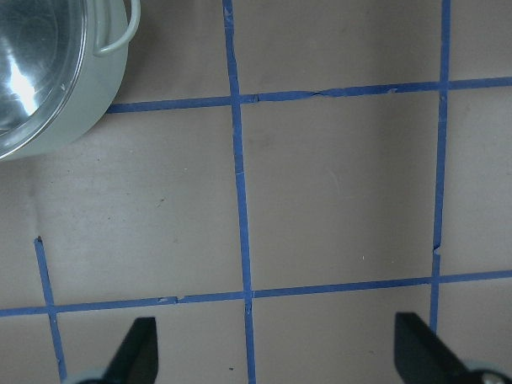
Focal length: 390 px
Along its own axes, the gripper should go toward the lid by 9 in left and 7 in up.
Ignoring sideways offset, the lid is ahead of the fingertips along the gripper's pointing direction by 9 in.
